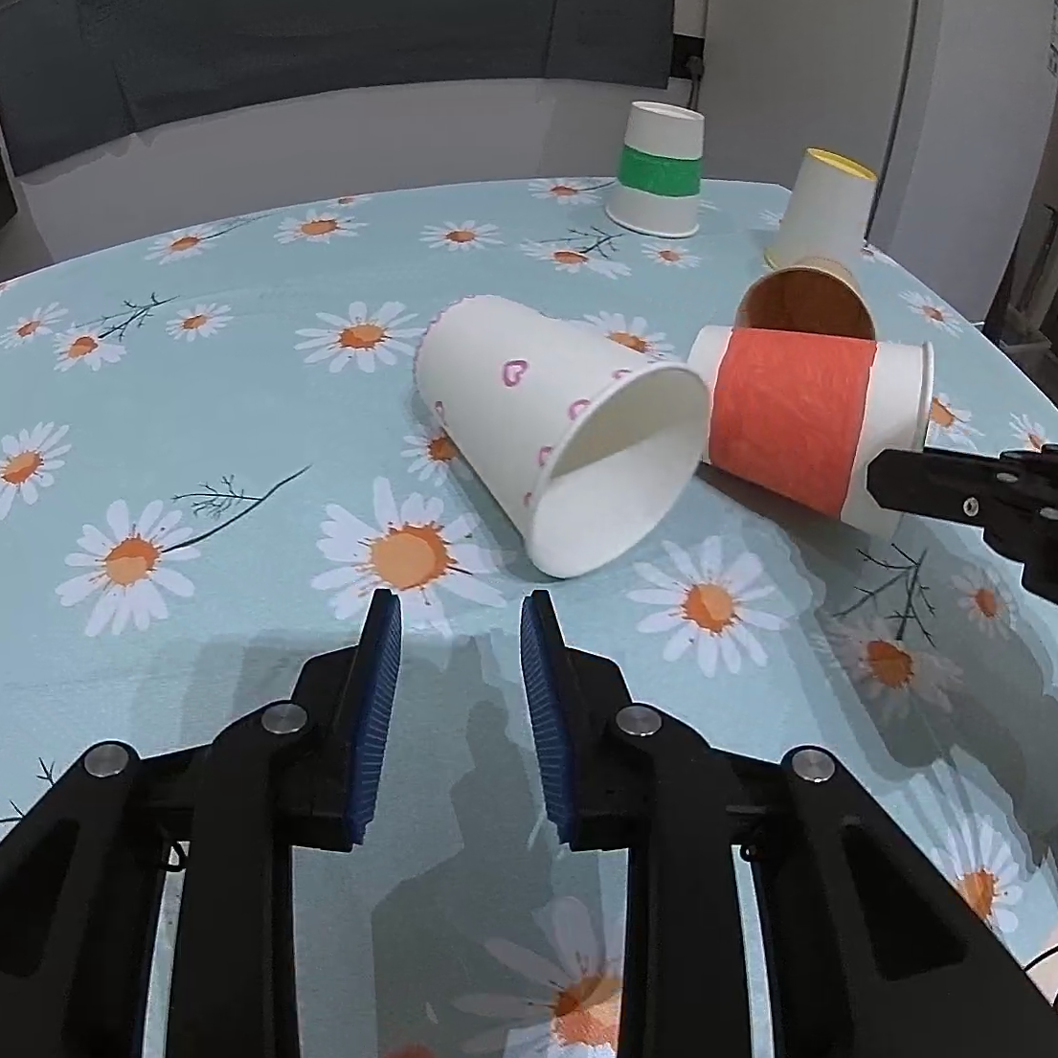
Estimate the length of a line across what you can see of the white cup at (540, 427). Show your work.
True size ≈ 6.2 cm
Edges: (475, 471), (646, 356)
Size in pixels = √((646 − 475)² + (471 − 356)²) = 206 px
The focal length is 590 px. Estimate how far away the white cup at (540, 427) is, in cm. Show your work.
Depth = focal length × true size ÷ size in pixels = 590 × 6.2 ÷ 206 = 17.8 cm
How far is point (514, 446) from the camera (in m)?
0.16
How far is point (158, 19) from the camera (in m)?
0.60
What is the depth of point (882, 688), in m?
0.15
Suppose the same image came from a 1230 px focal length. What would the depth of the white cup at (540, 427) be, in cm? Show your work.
Depth = focal length × true size ÷ size in pixels = 1230 × 6.2 ÷ 206 = 37.0 cm
